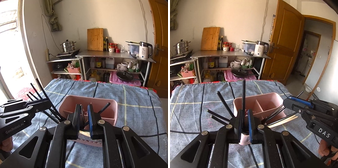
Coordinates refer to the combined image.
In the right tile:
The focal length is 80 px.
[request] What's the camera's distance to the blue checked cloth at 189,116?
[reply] approximately 22.9 cm
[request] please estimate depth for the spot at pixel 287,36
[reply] approximately 124.0 cm
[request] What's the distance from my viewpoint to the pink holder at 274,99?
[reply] approximately 26.3 cm
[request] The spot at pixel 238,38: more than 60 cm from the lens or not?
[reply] yes
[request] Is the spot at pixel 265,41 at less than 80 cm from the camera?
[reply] no
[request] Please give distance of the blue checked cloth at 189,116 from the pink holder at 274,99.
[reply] approximately 35.2 cm
